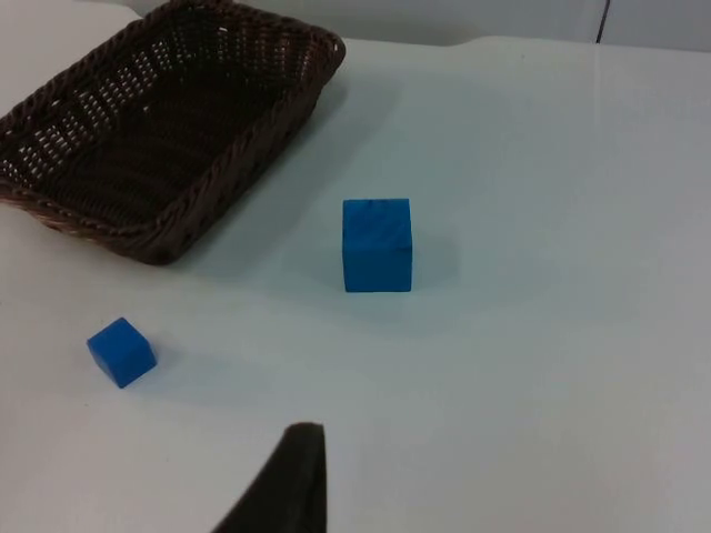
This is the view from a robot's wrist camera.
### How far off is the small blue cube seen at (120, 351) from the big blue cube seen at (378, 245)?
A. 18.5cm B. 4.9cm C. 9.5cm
A

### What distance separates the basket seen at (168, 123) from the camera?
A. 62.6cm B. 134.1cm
A

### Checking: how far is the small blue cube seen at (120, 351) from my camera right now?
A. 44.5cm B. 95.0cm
A

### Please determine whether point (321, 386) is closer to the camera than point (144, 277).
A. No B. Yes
B

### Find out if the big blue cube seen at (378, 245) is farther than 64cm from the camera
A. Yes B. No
B

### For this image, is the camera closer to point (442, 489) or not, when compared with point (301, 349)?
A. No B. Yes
B

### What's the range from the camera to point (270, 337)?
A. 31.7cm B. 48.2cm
B

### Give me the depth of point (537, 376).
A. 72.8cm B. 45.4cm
B

